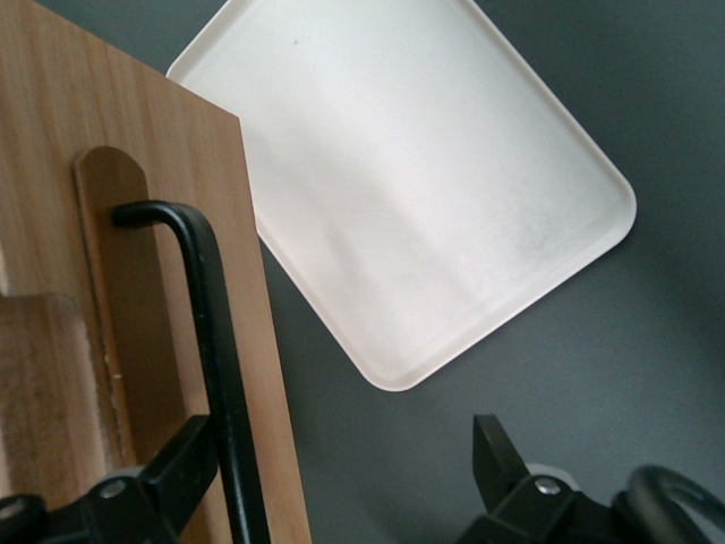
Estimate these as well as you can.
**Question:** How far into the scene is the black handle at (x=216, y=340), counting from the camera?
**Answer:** around 0.137 metres

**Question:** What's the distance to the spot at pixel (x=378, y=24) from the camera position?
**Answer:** around 0.377 metres

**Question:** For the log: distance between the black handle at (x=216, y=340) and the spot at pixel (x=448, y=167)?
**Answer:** around 0.285 metres

